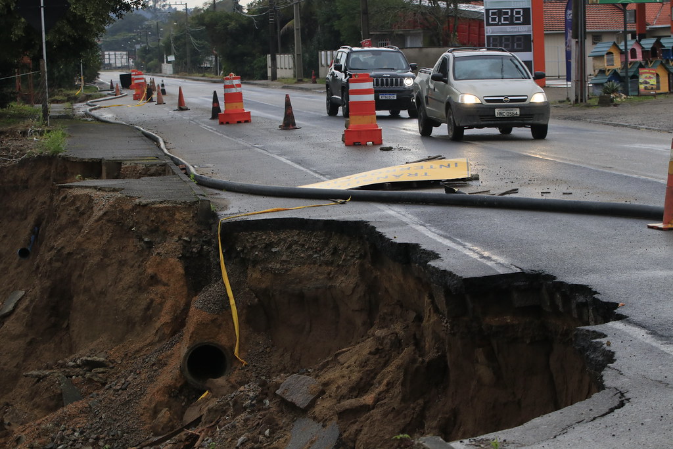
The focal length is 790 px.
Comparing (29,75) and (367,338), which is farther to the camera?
(29,75)

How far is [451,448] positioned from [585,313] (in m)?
2.07

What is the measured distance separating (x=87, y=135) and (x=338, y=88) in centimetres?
889

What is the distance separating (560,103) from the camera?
27.8 metres

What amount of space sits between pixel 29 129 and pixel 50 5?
8.81 feet

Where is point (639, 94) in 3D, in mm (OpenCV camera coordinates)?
(10881, -4655, 28375)

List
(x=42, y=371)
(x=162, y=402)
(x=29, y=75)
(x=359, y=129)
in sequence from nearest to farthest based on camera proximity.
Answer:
(x=162, y=402)
(x=42, y=371)
(x=359, y=129)
(x=29, y=75)

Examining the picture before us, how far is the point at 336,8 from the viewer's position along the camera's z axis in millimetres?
59562

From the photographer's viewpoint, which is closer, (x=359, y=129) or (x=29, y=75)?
(x=359, y=129)

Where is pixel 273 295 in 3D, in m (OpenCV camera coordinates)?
(-0.58, 0.65, 7.25)

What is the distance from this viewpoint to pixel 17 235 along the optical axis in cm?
1181

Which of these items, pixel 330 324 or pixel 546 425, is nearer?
pixel 546 425

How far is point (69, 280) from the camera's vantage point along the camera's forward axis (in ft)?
29.3

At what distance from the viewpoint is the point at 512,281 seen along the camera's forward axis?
532 centimetres

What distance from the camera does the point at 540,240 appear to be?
6699mm

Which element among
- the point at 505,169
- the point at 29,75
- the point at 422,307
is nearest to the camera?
the point at 422,307

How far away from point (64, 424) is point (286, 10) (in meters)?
67.5

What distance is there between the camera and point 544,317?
17.0 ft

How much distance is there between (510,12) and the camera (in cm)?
3114

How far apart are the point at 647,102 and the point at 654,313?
23.2 meters

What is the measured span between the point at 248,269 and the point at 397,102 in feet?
51.4

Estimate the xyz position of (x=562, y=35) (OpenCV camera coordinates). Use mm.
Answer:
(15016, -12553, 52344)

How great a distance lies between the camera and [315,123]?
2102 centimetres
